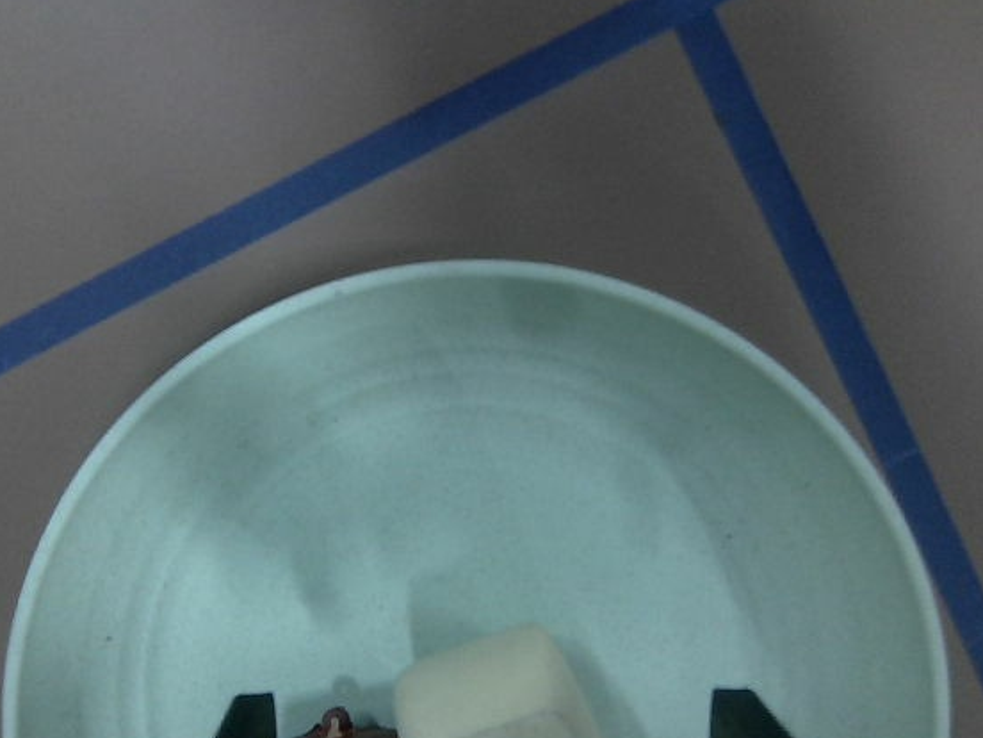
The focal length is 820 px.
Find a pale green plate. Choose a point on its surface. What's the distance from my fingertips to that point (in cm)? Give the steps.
Where the fingertips would meet: at (488, 721), depth ≈ 16.0 cm
Pale green plate: at (417, 459), depth ≈ 19.2 cm
Forward = object depth - fingertip depth = 19.2 - 16.0 = 3.2 cm
Right of the fingertips ≈ -1.4 cm
Down from the fingertips ≈ -5.0 cm
Distance = √(forward² + right² + down²) = √(3.2² + (-1.4)² + (-5.0)²) = 6.1 cm
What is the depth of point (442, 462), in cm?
19.2
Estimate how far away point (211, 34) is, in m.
0.189
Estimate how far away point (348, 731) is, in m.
0.184
